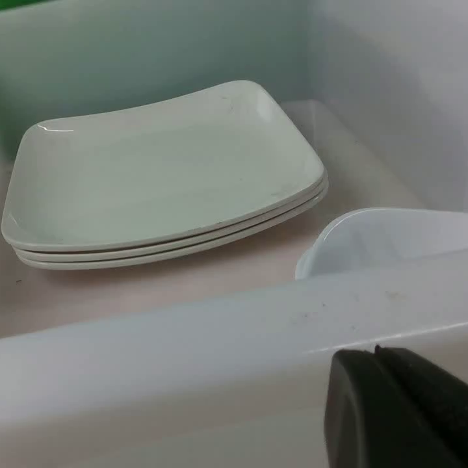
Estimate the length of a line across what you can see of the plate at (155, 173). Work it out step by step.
Actual span ≈ 22.5 cm
Edges: (5, 202), (304, 139)
Span in the image = √((304 - 5)² + (202 - 139)²) = 306 px
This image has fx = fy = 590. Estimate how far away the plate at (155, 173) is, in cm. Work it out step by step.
Depth = focal length × actual span / span in the image = 590 × 22.5 / 306 = 43.4 cm
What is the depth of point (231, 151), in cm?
48.4
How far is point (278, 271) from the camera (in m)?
0.381
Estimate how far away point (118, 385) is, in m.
0.130
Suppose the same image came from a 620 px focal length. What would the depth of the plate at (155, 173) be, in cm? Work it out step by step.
Depth = focal length × actual span / span in the image = 620 × 22.5 / 306 = 45.6 cm
